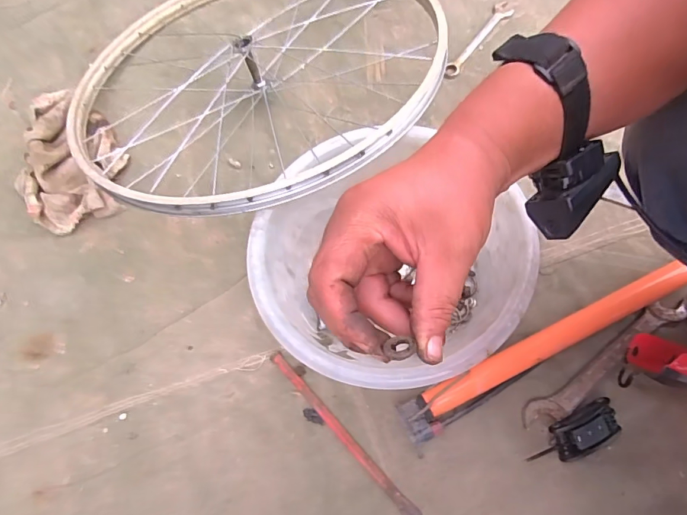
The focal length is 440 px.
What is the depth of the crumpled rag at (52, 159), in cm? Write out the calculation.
Opposite edges: (68, 90), (68, 235)
True size: about 23.2 cm
Size in the image = 235 - 90 = 145 px
Distance = focal length * true size / size in the image = 440 * 23.2 / 145 = 70.4 cm
